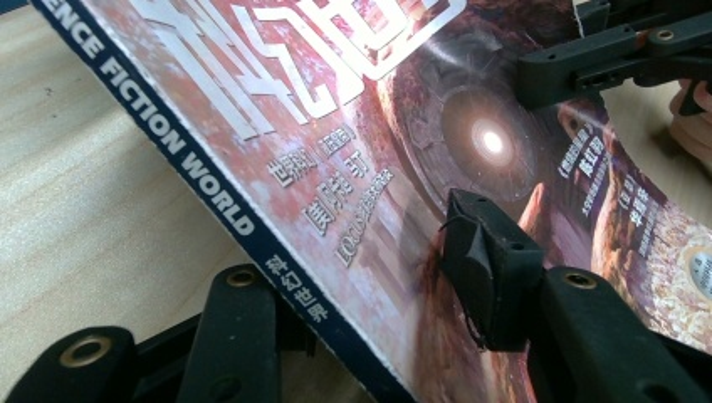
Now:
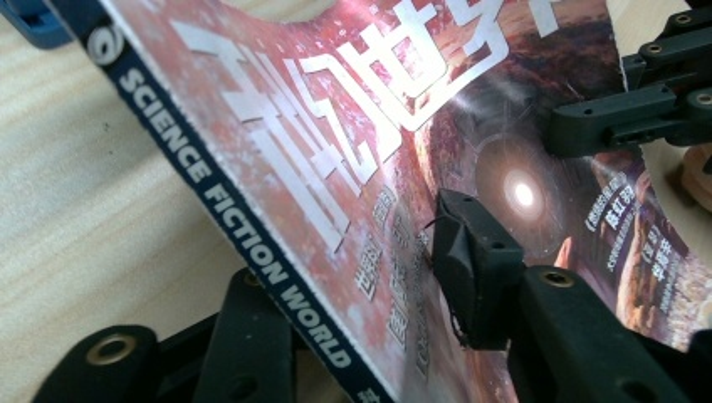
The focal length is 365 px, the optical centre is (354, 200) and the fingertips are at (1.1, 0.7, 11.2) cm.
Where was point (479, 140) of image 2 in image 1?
[444, 90]
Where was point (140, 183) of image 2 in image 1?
[84, 146]
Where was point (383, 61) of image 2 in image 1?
[344, 15]
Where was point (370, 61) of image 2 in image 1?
[330, 15]
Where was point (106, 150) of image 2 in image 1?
[49, 113]
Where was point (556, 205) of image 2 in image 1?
[527, 153]
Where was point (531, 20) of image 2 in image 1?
out of view
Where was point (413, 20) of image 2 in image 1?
out of view
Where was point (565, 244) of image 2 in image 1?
[536, 189]
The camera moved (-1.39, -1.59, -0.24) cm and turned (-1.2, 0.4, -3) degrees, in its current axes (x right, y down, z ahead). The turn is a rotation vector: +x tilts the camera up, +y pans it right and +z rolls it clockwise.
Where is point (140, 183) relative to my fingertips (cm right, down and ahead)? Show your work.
In image 1: (84, 146)
Lens distortion: small
Without the rotation = (84, 146) rotated by (1.2, -0.4, 3) degrees = (82, 124)
Disparity in y = 124 - 183 = -59 px
Pixels from centre = 124 - 200 = -76 px
Depth = (focal length × move down - pixels from centre × move ahead) / disparity = (365 × (-1.59) - (-76) × (-0.24)) / (-59) = (-580.35 - 18.24) / (-59) = -598.59 / (-59) = 10.1 cm
Right of the camera = (x - centre x) × depth / focal length = (140 - 354) × 10.1 / 365 = -5.9 cm
Down from the camera = (y - centre y) × depth / focal length = (183 - 200) × 10.1 / 365 = -0.5 cm
Offset = (right, down, depth) - fingertips = (-5.9, -0.5, 10.1) - (1.1, 0.7, 11.2) = (-7.0, -1.2, -1.1) cm
Between the fingers? no
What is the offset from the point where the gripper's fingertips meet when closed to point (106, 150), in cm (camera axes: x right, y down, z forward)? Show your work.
In image 1: (49, 113)
Lens distortion: small
Without the rotation = (49, 113) rotated by (1.2, -0.4, 3) degrees = (48, 88)
Disparity in y = 88 - 150 = -62 px
Pixels from centre = 88 - 200 = -112 px
Depth = (focal length × move down - pixels from centre × move ahead) / disparity = (365 × (-1.59) - (-112) × (-0.24)) / (-62) = (-580.35 - 26.88) / (-62) = -607.23 / (-62) = 9.8 cm
Right of the camera = (x - centre x) × depth / focal length = (106 - 354) × 9.8 / 365 = -6.7 cm
Down from the camera = (y - centre y) × depth / focal length = (150 - 200) × 9.8 / 365 = -1.3 cm
Offset = (right, down, depth) - fingertips = (-6.7, -1.3, 9.8) - (1.1, 0.7, 11.2) = (-7.8, -2.0, -1.4) cm
Between the fingers? no
